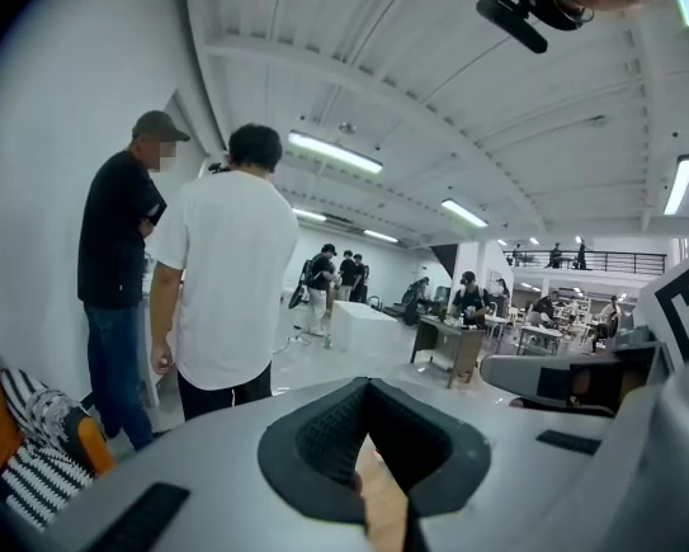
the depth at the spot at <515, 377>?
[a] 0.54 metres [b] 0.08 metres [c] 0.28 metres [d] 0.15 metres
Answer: [b]
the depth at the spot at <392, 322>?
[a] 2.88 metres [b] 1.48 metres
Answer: [a]
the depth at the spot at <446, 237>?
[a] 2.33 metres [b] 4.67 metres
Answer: [b]
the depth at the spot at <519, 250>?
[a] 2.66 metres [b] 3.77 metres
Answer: [b]
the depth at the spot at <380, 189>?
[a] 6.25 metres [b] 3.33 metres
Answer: [b]
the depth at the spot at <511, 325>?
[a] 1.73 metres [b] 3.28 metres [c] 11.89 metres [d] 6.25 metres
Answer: [b]
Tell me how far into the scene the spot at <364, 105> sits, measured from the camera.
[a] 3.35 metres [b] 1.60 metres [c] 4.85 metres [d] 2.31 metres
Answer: [b]
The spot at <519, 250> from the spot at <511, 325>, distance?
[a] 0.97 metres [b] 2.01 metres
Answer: [b]
